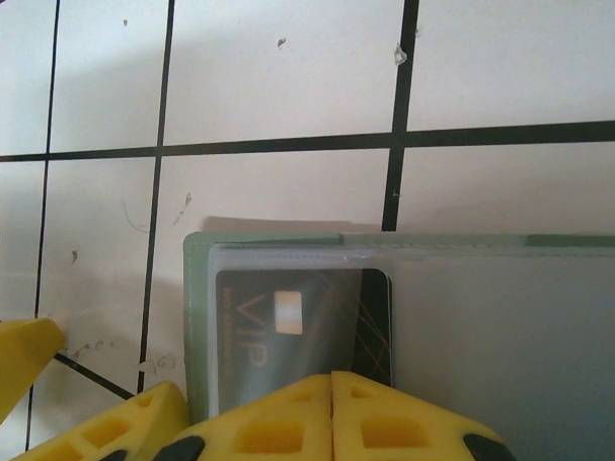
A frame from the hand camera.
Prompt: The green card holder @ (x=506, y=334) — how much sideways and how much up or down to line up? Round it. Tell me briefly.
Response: Go 4 cm right and 2 cm up.

